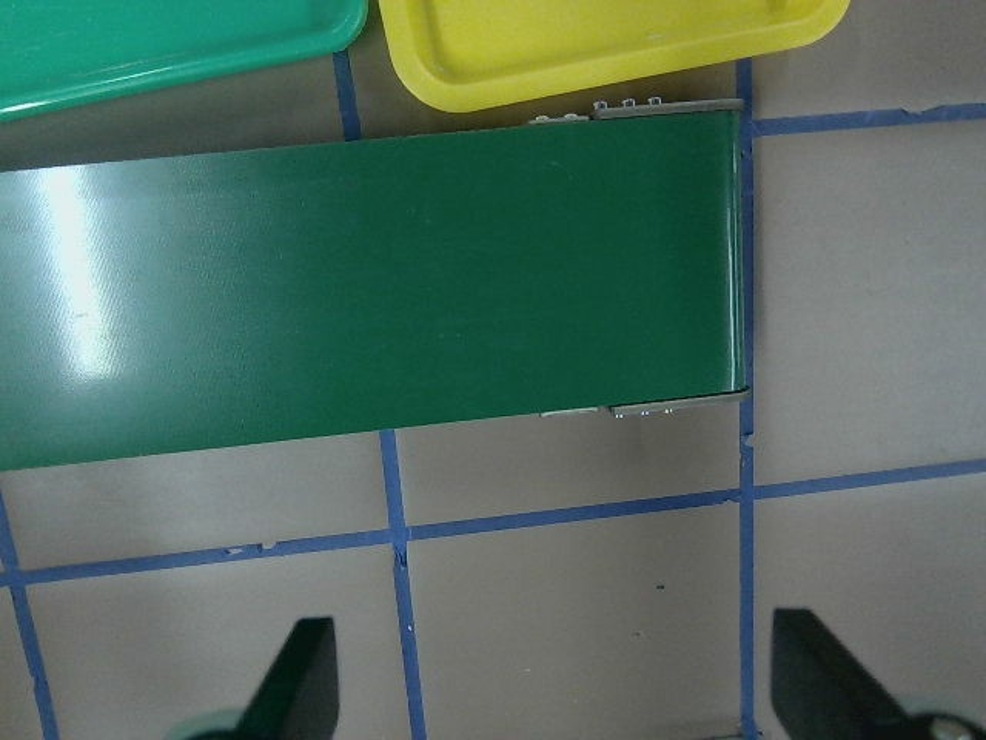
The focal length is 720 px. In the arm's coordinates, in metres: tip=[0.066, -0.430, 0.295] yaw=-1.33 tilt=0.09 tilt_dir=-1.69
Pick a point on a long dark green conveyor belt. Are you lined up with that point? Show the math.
Long dark green conveyor belt: at (333, 289)
Going straight down, the gripper lands at: (482, 417)
Offset right in the picture ≈ -0.075 m
Offset up in the picture ≈ 0.071 m
Picture right, in the arm's axes = (cos(yaw), sin(yaw)) = (cos(-1.33), sin(-1.33)) = (0.238, -0.971)
Picture up, in the arm's axes = (-sin(yaw), cos(yaw)) = (0.971, 0.238)
Move = offset right * picture right + offset up * picture up = -0.075 * (0.238, -0.971) + 0.071 * (0.971, 0.238) = (0.051, 0.090) m
New position = tip + move = (0.066, -0.430) + (0.051, 0.090) = (0.117, -0.340) m
Length of the move = sqrt(0.051^2 + 0.090^2) = 0.103 m
Lined up (within 0.02 m)? 0.103 >= 0.02, so no
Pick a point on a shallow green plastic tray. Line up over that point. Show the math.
Shallow green plastic tray: at (77, 53)
Going straight down, the gripper lands at: (482, 417)
Offset right in the picture ≈ -0.216 m
Offset up in the picture ≈ 0.204 m
Picture right, in the arm's axes = (cos(yaw), sin(yaw)) = (cos(-1.33), sin(-1.33)) = (0.238, -0.971)
Picture up, in the arm's axes = (-sin(yaw), cos(yaw)) = (0.971, 0.238)
Move = offset right * picture right + offset up * picture up = -0.216 * (0.238, -0.971) + 0.204 * (0.971, 0.238) = (0.147, 0.258) m
New position = tip + move = (0.066, -0.430) + (0.147, 0.258) = (0.213, -0.172) m
Length of the move = sqrt(0.147^2 + 0.258^2) = 0.297 m
Lined up before moving (within 0.02 m)? 0.297 >= 0.02, so no
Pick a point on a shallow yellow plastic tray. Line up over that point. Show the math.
Shallow yellow plastic tray: at (467, 54)
Going straight down, the gripper lands at: (482, 417)
Offset right in the picture ≈ 0.000 m
Offset up in the picture ≈ 0.202 m
Picture right, in the arm's axes = (cos(yaw), sin(yaw)) = (cos(-1.33), sin(-1.33)) = (0.238, -0.971)
Picture up, in the arm's axes = (-sin(yaw), cos(yaw)) = (0.971, 0.238)
Move = offset right * picture right + offset up * picture up = 0.000 * (0.238, -0.971) + 0.202 * (0.971, 0.238) = (0.196, 0.048) m
New position = tip + move = (0.066, -0.430) + (0.196, 0.048) = (0.262, -0.382) m
Length of the move = sqrt(0.196^2 + 0.048^2) = 0.202 m
Lined up before moving (within 0.02 m)? 0.202 >= 0.02, so no
